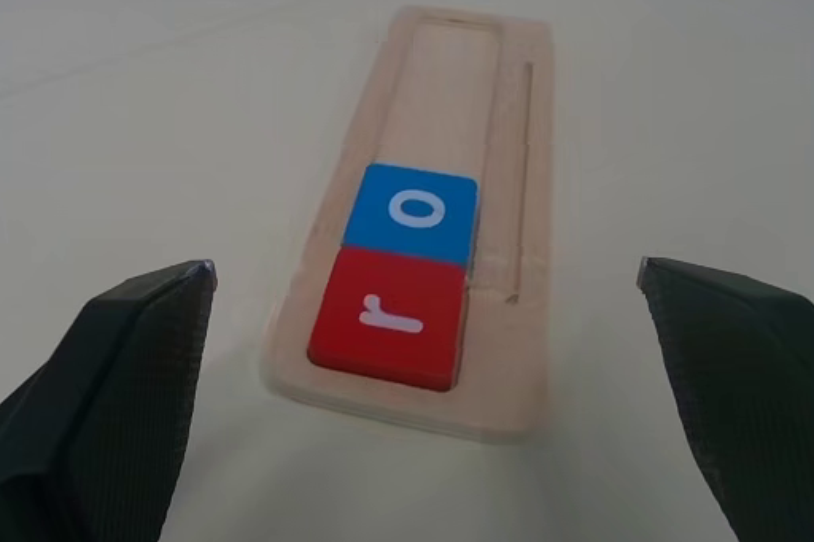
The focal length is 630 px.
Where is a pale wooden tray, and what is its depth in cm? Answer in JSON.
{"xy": [458, 92], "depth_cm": 21.2}
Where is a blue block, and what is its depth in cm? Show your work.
Pixel: (412, 212)
Edge pixels: (357, 201), (474, 224)
Apparent size = √((474 − 357)² + (224 − 201)²) = 119 px
Physical size ≈ 3.1 cm
Distance = focal length × physical size / apparent size = 630 × 3.1 / 119 = 16.4 cm
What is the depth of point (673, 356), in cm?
9.4
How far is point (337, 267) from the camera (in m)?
0.15
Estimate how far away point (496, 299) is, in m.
0.15
